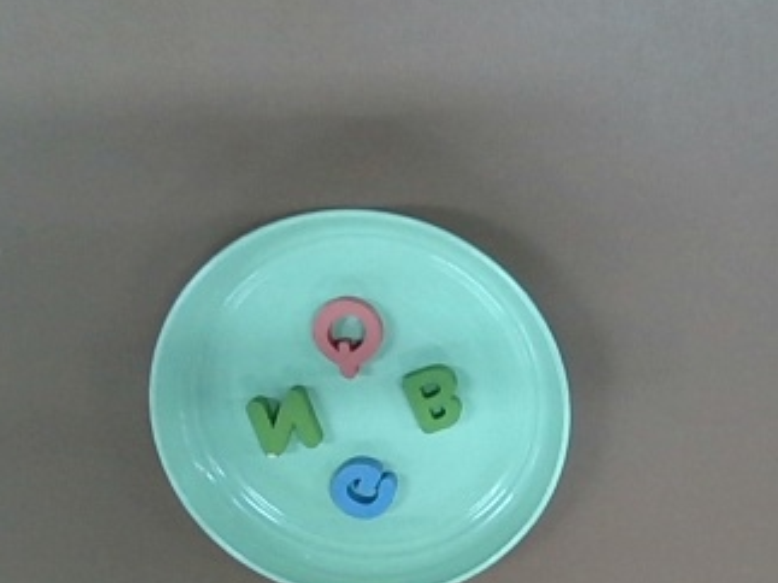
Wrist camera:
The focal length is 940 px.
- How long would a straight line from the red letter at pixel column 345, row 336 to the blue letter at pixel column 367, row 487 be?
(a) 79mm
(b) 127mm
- (a) 79mm
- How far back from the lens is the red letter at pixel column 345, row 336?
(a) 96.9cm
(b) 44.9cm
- (b) 44.9cm
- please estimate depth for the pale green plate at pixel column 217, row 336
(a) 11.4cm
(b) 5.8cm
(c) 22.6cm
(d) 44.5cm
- (d) 44.5cm
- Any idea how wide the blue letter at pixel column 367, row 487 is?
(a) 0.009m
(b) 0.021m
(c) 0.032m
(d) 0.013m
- (c) 0.032m
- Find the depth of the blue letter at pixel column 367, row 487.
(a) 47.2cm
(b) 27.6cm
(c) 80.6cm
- (a) 47.2cm
